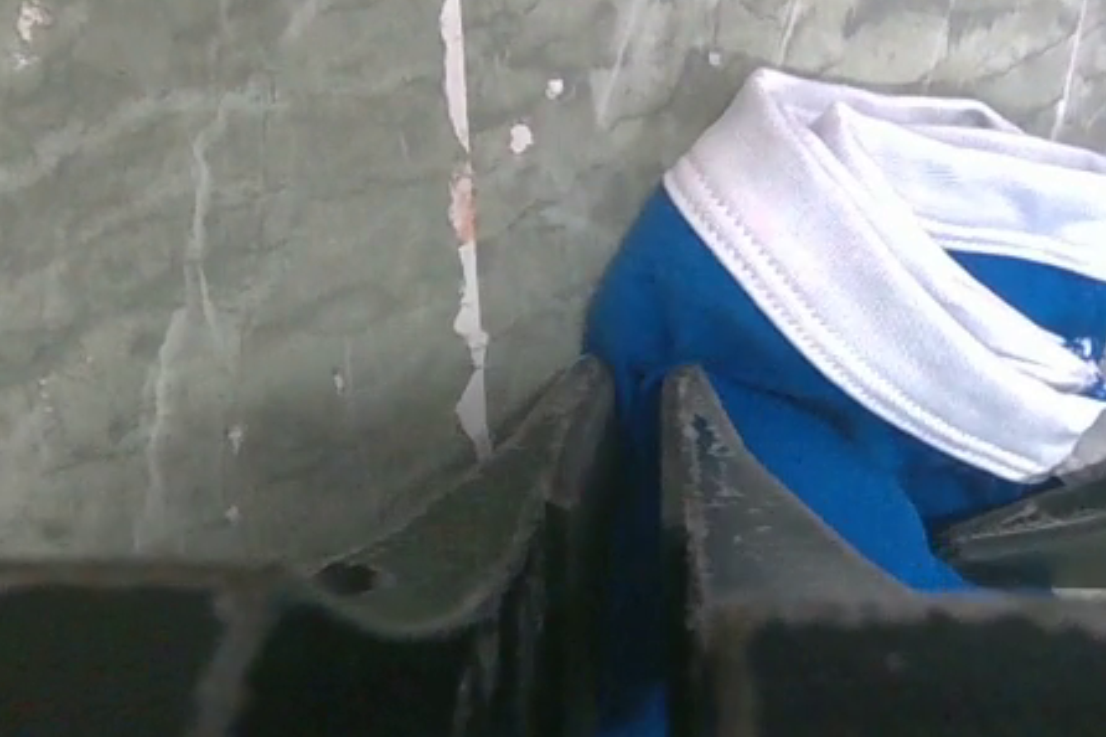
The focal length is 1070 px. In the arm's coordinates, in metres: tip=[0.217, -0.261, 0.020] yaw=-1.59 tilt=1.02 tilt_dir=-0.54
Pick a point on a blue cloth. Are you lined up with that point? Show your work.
Blue cloth: at (884, 487)
Spot straight below the gripper: (597, 368)
Gap right in the picture ≈ 0.035 m
Gap up in the picture ≈ -0.017 m
Picture right, in the arm's axes = (cos(yaw), sin(yaw)) = (cos(-1.59), sin(-1.59)) = (-0.019, -1.000)
Picture up, in the arm's axes = (-sin(yaw), cos(yaw)) = (1.000, -0.019)
Move = gap right × picture right + gap up × picture up = 0.035 × (-0.019, -1.000) + (-0.017) × (1.000, -0.019) = (-0.018, -0.035) m
Goal = tip + move = (0.217, -0.261) + (-0.018, -0.035) = (0.199, -0.296) m
Length of the move = √((-0.018)² + (-0.035)²) = 0.039 m
Lined up (within 0.02 m)? 0.039 ≥ 0.02, so no
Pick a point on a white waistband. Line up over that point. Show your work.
White waistband: at (841, 182)
Spot straight below the gripper: (597, 368)
Gap right in the picture ≈ 0.025 m
Gap up in the picture ≈ 0.028 m
Picture right, in the arm's axes = (cos(yaw), sin(yaw)) = (cos(-1.59), sin(-1.59)) = (-0.019, -1.000)
Picture up, in the arm's axes = (-sin(yaw), cos(yaw)) = (1.000, -0.019)
Move = gap right × picture right + gap up × picture up = 0.025 × (-0.019, -1.000) + 0.028 × (1.000, -0.019) = (0.028, -0.026) m
Goal = tip + move = (0.217, -0.261) + (0.028, -0.026) = (0.245, -0.287) m
Length of the move = √(0.028² + (-0.026)²) = 0.038 m
Lined up before moving (within 0.02 m)? 0.038 ≥ 0.02, so no
